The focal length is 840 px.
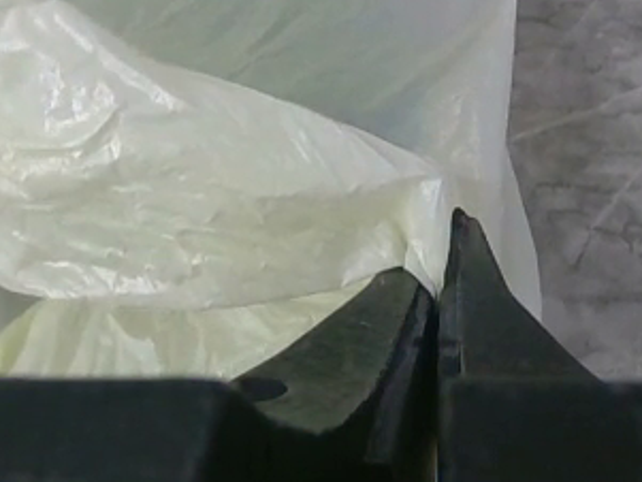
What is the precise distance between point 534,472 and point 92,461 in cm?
1.7

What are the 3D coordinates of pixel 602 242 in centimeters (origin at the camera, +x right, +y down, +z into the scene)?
(8.1, 0.1, 23.6)

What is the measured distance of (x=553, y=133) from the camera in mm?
238

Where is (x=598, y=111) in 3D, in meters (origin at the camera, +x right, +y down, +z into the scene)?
(0.080, -0.037, 0.232)

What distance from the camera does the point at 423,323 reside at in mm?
100

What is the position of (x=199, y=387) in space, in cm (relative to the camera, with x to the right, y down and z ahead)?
(-0.5, 0.6, 3.6)

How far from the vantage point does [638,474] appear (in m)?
0.031

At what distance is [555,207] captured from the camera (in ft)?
0.784

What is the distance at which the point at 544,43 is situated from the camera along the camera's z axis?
0.236 metres

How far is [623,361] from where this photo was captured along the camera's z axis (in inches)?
9.31

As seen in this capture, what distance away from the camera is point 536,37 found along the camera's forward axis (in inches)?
9.31

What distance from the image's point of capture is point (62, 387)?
0.037 meters

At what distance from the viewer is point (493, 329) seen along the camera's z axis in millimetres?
93

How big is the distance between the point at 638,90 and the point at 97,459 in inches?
8.75
